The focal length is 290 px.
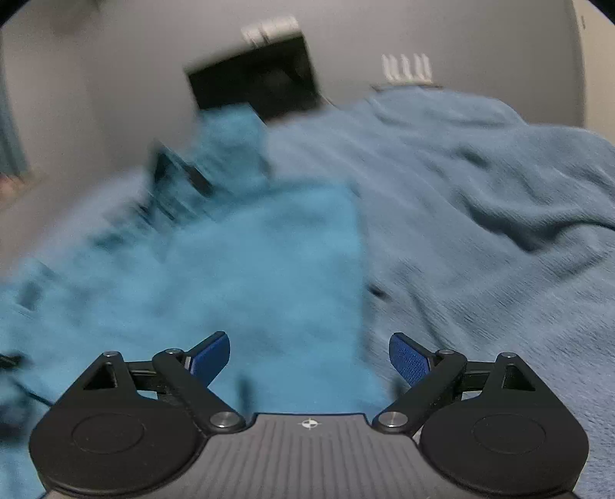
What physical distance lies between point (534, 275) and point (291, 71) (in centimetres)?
169.2

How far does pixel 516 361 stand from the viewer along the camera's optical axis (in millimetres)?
74

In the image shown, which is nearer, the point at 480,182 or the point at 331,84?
the point at 480,182

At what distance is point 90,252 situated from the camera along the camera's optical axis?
1.247 ft

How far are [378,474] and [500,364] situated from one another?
0.196 feet

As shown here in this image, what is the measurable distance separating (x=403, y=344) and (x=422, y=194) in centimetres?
27.5

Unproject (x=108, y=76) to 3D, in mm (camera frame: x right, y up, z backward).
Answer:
(-1679, 1593, -1487)

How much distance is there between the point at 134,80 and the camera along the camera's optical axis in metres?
1.53

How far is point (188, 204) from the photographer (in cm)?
42.3

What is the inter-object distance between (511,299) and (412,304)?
0.283 feet

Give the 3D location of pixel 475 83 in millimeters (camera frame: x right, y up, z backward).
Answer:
(1060, 1203, -1318)

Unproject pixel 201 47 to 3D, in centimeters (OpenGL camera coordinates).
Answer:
(-75.5, 152.4, -140.8)

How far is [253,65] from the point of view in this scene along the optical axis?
1363 mm

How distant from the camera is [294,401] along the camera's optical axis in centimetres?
16.7

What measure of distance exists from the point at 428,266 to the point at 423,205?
10.8 cm

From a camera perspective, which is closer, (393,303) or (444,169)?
(393,303)

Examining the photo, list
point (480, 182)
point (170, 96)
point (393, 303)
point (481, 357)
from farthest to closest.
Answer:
point (170, 96) > point (480, 182) > point (393, 303) > point (481, 357)

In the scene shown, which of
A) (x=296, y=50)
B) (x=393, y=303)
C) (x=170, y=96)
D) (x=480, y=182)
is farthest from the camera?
(x=170, y=96)

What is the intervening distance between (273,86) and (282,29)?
438 millimetres

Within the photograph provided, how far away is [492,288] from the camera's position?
8.12 inches

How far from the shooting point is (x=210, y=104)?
5.002 feet

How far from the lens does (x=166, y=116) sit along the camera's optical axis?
1.73 meters

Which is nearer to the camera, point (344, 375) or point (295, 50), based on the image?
point (344, 375)
